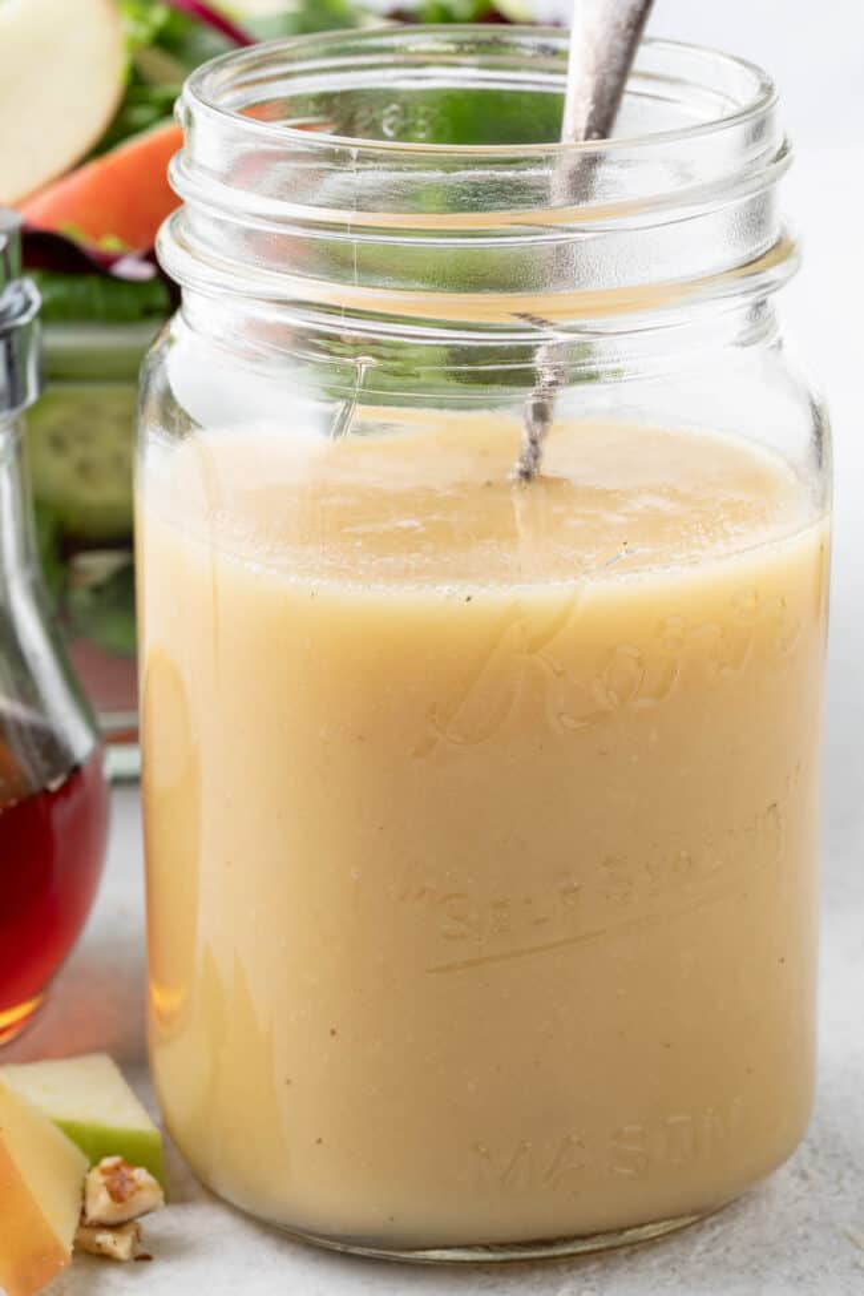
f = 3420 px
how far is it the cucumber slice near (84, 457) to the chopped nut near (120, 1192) ~6.4 inches
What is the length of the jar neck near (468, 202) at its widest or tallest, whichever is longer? ~2.7 inches
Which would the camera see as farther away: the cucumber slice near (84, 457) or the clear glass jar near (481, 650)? the cucumber slice
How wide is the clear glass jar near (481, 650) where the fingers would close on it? ~3.1 inches
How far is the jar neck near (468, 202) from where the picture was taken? ~14.8 inches
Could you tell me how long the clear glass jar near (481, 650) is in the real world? ~5.6 inches
